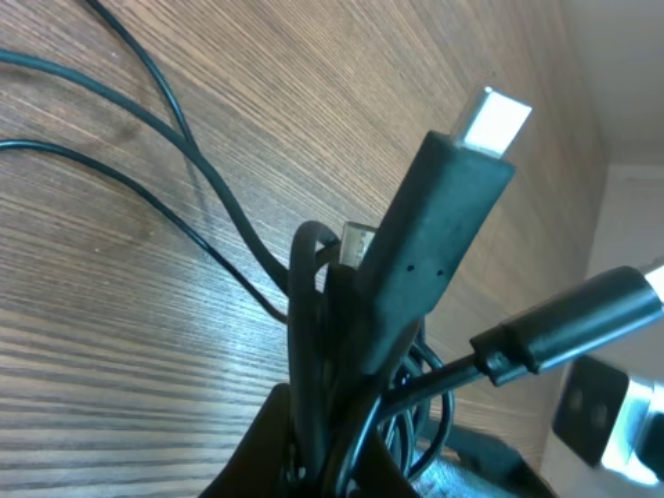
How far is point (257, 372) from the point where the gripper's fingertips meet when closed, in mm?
180

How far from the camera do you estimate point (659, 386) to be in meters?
0.17

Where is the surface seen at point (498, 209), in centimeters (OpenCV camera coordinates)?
(18.6, -4.4, 50.7)

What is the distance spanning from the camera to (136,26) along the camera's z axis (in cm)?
18.8

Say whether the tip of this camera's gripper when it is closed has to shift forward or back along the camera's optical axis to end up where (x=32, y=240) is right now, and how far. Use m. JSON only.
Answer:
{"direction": "forward", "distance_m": 0.074}

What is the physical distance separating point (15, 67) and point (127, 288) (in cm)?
9.7

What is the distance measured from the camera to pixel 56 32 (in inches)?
6.53

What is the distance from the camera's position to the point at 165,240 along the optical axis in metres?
0.21

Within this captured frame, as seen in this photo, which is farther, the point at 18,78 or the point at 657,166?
the point at 657,166

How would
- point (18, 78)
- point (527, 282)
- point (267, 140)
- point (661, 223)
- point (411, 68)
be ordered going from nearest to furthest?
1. point (18, 78)
2. point (267, 140)
3. point (411, 68)
4. point (527, 282)
5. point (661, 223)

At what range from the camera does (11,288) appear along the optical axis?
166 millimetres

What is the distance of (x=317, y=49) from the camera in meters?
0.27

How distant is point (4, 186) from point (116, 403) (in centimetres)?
10.6

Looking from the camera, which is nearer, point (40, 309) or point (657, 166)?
point (40, 309)

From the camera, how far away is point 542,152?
593 mm

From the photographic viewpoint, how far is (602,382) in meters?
0.19

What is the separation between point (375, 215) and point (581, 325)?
0.24m

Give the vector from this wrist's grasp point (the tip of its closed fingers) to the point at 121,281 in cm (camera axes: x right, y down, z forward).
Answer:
(-9.0, -1.9, 10.2)

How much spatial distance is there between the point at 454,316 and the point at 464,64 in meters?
0.24

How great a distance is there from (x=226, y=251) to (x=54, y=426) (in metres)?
0.11

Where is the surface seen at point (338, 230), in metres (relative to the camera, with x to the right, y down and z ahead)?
(0.004, -0.013, 0.304)

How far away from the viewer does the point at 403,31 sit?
331 millimetres

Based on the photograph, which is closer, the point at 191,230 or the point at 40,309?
the point at 40,309

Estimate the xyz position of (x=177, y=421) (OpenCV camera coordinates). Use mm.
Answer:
(-80, 89, 229)

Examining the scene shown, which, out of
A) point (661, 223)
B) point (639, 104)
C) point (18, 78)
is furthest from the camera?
point (661, 223)

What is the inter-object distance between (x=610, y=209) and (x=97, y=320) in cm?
94.7

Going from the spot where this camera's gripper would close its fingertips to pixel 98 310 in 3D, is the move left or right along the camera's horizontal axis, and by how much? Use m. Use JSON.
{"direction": "left", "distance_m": 0.098}
